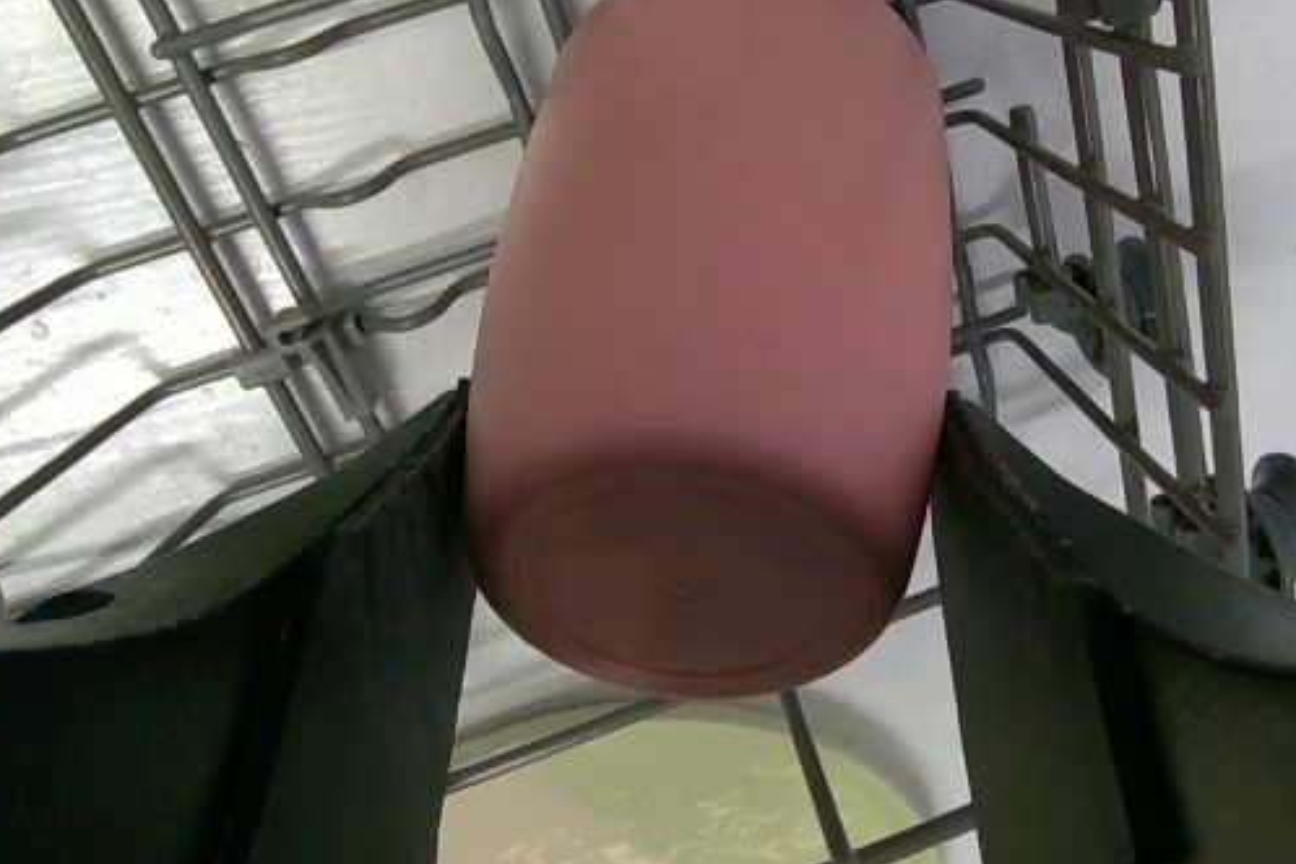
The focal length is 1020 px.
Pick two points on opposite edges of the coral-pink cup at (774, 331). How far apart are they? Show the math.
Real span ~ 5.6 cm
Edge pixels: (491, 284), (945, 360)
Span in pixels = sqrt((945 - 491)**2 + (360 - 284)**2) = 460 px
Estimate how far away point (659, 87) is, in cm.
12.7
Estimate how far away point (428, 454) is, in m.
0.118
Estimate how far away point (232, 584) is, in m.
0.080
